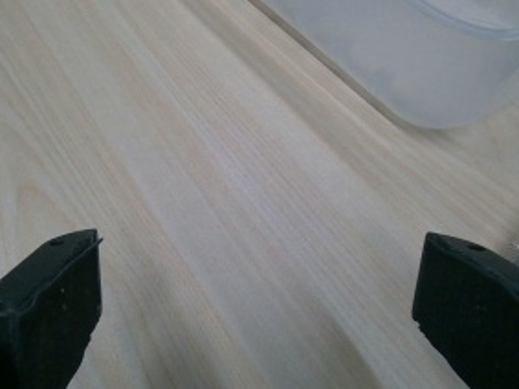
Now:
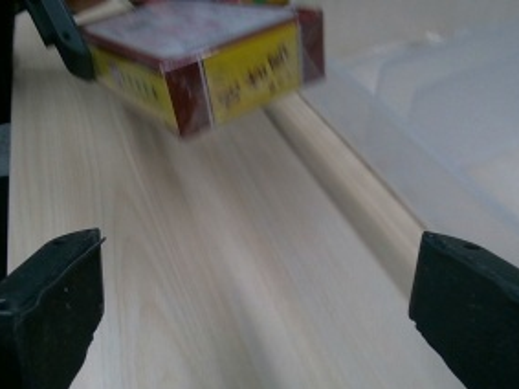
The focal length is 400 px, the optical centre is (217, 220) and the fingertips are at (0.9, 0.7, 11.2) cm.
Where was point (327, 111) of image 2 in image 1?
out of view
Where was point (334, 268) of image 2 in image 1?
[248, 124]
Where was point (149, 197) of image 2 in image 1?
[11, 67]
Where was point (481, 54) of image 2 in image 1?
out of view
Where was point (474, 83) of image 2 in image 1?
out of view
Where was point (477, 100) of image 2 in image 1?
out of view
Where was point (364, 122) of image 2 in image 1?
out of view
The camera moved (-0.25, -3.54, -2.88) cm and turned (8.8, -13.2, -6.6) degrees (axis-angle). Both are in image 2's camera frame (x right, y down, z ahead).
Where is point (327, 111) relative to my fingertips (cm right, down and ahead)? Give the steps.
Match in image 1: out of view, so can't triangulate
Depth ≈ 25.2 cm
Right of the camera = (x - centre x) × depth / focal length = (327 - 217) × 25.2 / 400 = 6.9 cm
Down from the camera = (y - centre y) × depth / focal length = (111 - 220) × 25.2 / 400 = -6.9 cm
Offset = (right, down, depth) - fingertips = (6.9, -6.9, 25.2) - (0.9, 0.7, 11.2) = (6.0, -7.6, 14.0) cm
Would the fingertips close on that exact spot? no
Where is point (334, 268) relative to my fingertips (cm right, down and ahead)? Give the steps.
Match in image 1: (248, 124)
Lens distortion: small
With the camera's turn undone = (248, 124) rotated by (-8.8, 13.2, 6.6) degrees = (350, 194)
Shift in y = 194 - 268 = -74 px
Pixels from centre = 194 - 220 = -26 px
Depth = (focal length × move down - pixels from centre × move ahead) / shift = (400 × (-3.54) - (-26) × (-2.88)) / (-74) = (-1416 - 74.88) / (-74) = -1490.88 / (-74) = 20.1 cm
Right of the camera = (x - centre x) × depth / focal length = (334 - 217) × 20.1 / 400 = 5.9 cm
Down from the camera = (y - centre y) × depth / focal length = (268 - 220) × 20.1 / 400 = 2.4 cm
Offset = (right, down, depth) - fingertips = (5.9, 2.4, 20.1) - (0.9, 0.7, 11.2) = (5.0, 1.7, 8.9) cm
Would the fingertips close on that exact spot? no
